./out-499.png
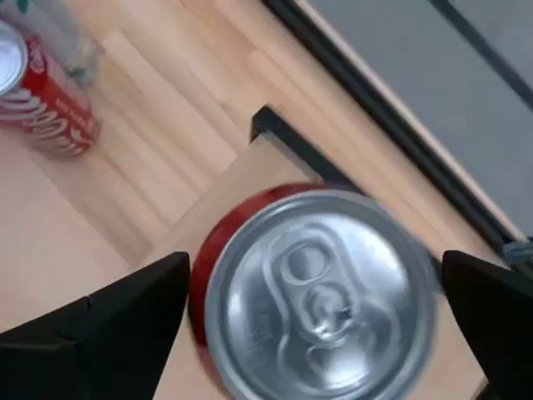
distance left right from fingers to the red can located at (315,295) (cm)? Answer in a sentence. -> The sideways correction needed to align the end effector with the red can located at (315,295) is 0.2cm to the left.
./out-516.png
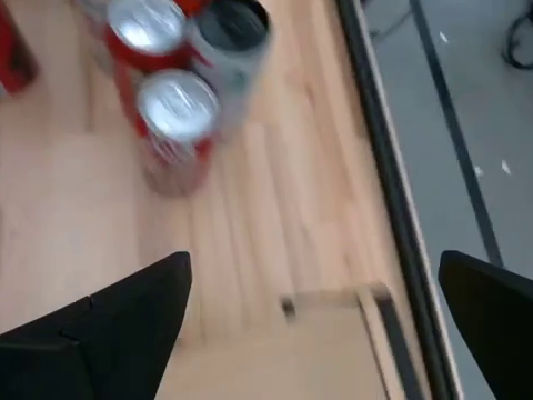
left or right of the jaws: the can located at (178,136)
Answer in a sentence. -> Measured against the claw, the can located at (178,136) lies left.
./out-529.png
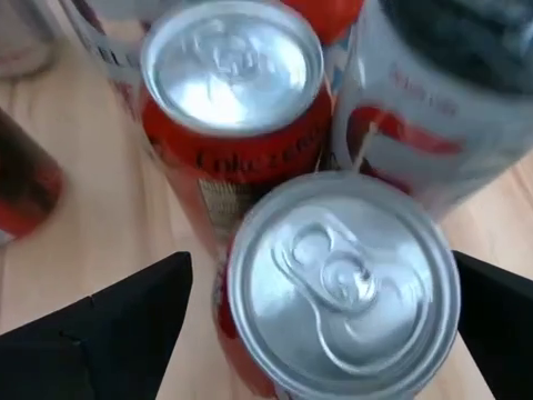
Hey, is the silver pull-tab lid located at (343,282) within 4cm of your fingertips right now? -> Yes.
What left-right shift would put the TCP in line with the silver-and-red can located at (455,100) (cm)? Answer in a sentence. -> I need to move sideways to line up with the silver-and-red can located at (455,100), and the move is 2.5cm to the right.
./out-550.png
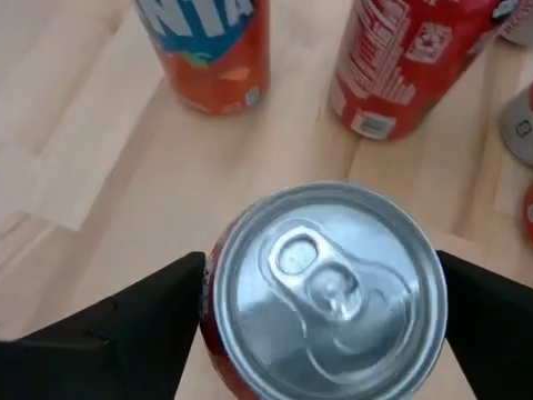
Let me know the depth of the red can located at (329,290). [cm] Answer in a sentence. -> Looking through the camera, the red can located at (329,290) is about 8.2cm away.
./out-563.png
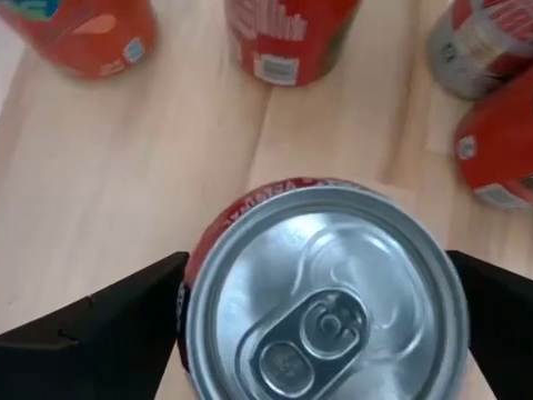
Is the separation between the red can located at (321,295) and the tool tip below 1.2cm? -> No.
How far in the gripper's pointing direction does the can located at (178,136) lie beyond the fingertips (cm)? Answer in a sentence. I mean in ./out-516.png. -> Ignoring sideways offset, the can located at (178,136) is ahead of the fingertips along the gripper's pointing direction by 15.7cm.
